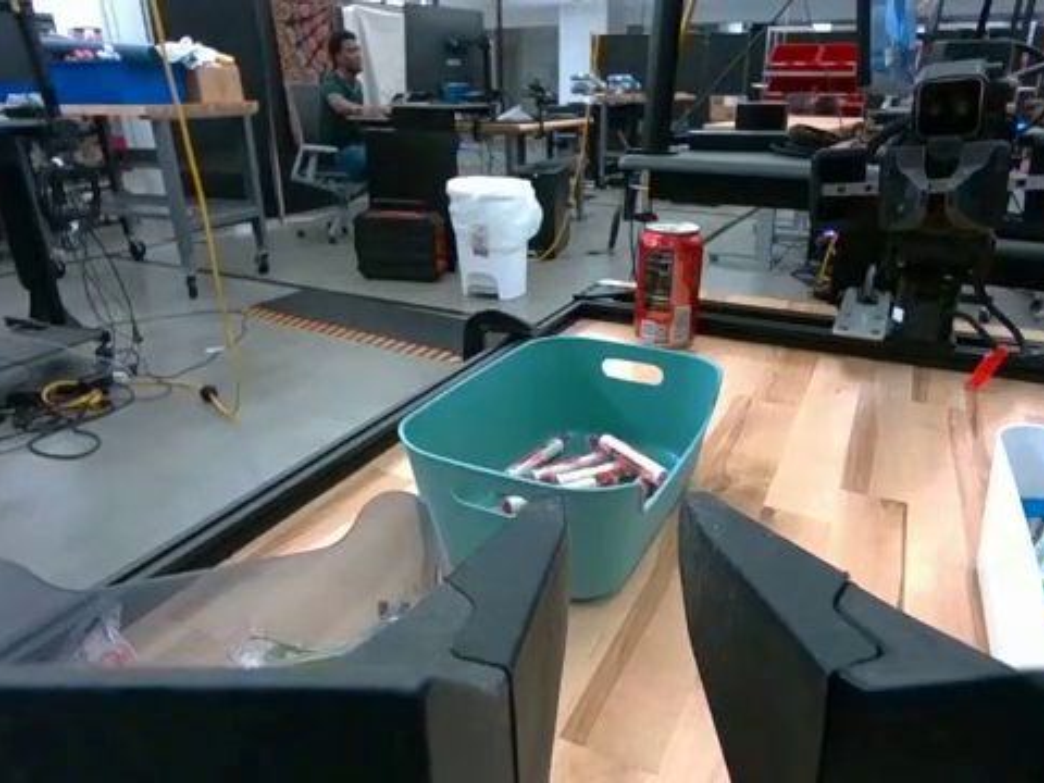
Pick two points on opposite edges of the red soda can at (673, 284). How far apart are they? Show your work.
Real size ≈ 6.6 cm
Opposite edges: (635, 281), (700, 287)
Size in the image = √((700 - 635)² + (287 - 281)²) = 65 px
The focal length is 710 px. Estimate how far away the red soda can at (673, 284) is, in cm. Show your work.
Distance from the camera = focal length · real size / size in the image = 710 · 6.6 / 65 = 72.1 cm
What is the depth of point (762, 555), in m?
0.081
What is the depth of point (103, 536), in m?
1.923
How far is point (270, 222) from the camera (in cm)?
508.6
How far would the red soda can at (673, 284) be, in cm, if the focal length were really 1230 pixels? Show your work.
Distance from the camera = focal length · real size / size in the image = 1230 · 6.6 / 65 = 124.9 cm
